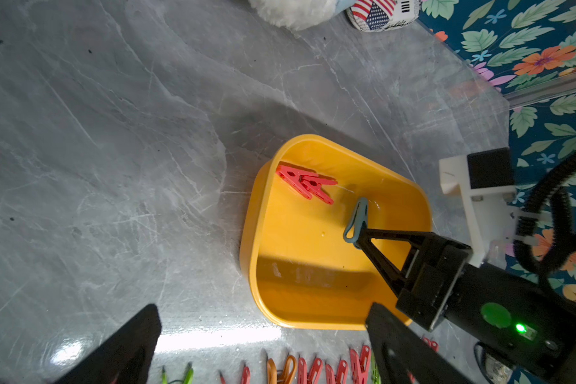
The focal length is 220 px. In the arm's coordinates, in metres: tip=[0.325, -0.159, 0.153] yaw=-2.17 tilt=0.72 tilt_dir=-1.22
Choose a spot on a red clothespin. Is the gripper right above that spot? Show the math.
Red clothespin: pixel (360, 363)
Where the gripper would land: (206, 258)
Error right in the image ~ 0.216 m
Error up in the image ~ -0.154 m
Image right, in the arm's axes = (cos(yaw), sin(yaw)) = (cos(-2.17), sin(-2.17)) = (-0.564, -0.826)
Image up, in the arm's axes = (-sin(yaw), cos(yaw)) = (0.826, -0.564)
Move = error right * image right + error up * image up = 0.216 * (-0.564, -0.826) + (-0.154) * (0.826, -0.564) = (-0.249, -0.092) m
New position = tip + move = (0.325, -0.159) + (-0.249, -0.092) = (0.076, -0.251) m
Length of the move = sqrt((-0.249)**2 + (-0.092)**2) = 0.265 m
Lined up (within 0.02 m)? 0.265 >= 0.02, so no
